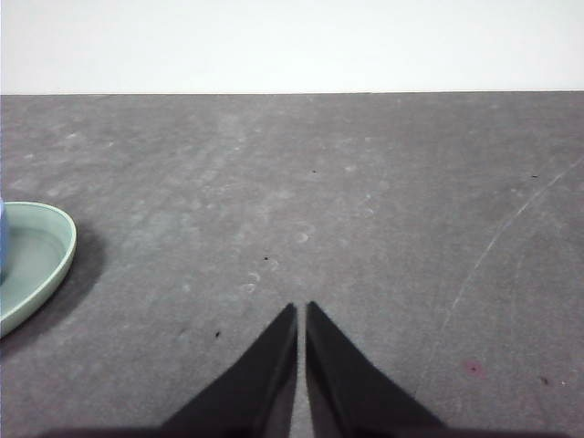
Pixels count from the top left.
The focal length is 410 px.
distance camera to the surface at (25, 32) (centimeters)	72
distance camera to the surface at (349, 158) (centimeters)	49
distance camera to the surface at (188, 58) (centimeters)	71
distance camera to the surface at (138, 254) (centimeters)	35
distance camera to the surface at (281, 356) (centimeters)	9
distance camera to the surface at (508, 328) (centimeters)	26
